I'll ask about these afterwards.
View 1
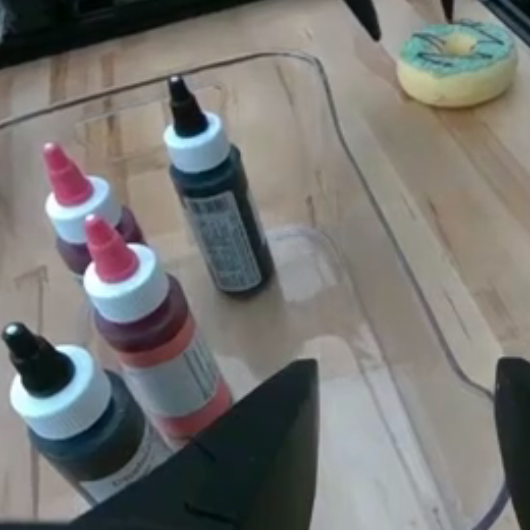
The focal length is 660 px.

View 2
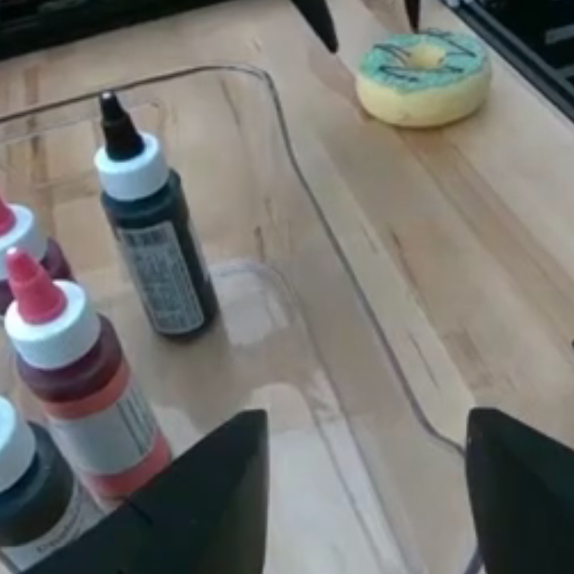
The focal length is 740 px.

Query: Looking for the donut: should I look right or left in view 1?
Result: right
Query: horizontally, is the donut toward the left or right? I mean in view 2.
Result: right
